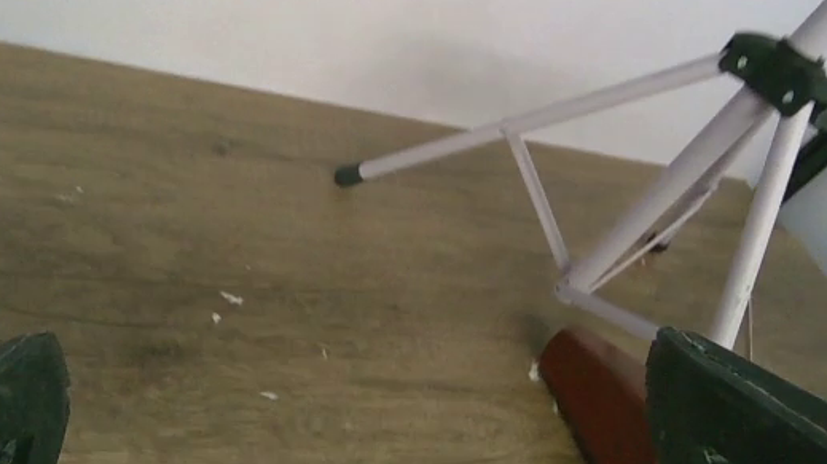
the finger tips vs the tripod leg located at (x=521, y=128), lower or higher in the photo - lower
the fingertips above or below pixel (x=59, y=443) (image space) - above
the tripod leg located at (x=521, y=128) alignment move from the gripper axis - right 0.120 meters, down 0.108 meters
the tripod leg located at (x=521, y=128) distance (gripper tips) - 0.374 meters
